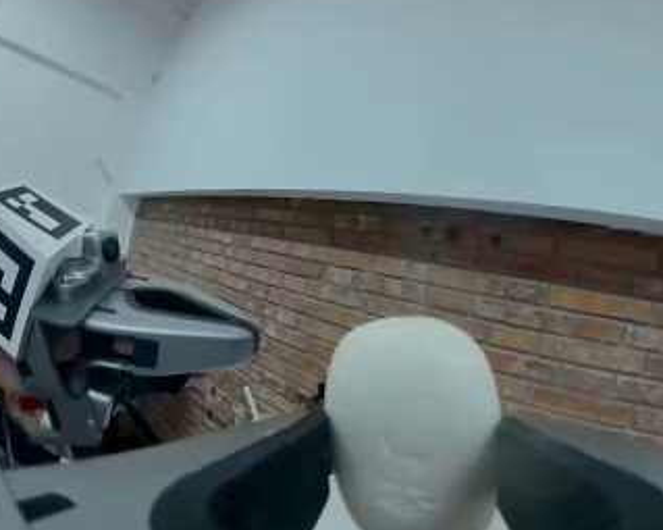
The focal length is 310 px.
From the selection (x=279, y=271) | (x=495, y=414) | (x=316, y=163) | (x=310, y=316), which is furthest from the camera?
(x=279, y=271)

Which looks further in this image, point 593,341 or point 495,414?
point 593,341

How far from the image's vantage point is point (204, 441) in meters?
0.074

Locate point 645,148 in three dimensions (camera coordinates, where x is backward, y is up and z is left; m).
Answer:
(-0.382, 0.234, -0.575)

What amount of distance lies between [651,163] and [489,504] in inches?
26.37

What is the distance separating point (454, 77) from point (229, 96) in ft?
3.410

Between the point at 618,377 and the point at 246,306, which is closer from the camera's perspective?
the point at 618,377

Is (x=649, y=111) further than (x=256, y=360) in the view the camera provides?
No

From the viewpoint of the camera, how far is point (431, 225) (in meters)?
0.799

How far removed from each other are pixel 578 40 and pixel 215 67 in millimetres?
1656

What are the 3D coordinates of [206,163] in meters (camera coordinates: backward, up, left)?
(-1.335, 0.425, 0.542)

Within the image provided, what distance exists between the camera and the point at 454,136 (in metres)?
0.646

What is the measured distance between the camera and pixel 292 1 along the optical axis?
1.230 meters

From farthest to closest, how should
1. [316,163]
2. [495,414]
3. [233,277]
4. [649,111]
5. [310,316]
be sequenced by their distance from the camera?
[233,277], [310,316], [316,163], [649,111], [495,414]

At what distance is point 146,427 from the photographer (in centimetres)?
174.2

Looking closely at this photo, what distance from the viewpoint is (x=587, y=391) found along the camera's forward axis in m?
0.494

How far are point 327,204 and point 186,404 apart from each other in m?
1.199

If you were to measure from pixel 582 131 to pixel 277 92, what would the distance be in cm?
101.1

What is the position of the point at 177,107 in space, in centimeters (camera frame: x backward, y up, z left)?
(-173.6, 89.5, 93.0)

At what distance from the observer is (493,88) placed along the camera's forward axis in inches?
23.62

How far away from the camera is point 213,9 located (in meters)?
1.908

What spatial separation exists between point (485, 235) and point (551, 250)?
16.7 centimetres

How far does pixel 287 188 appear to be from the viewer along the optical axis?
96.4cm
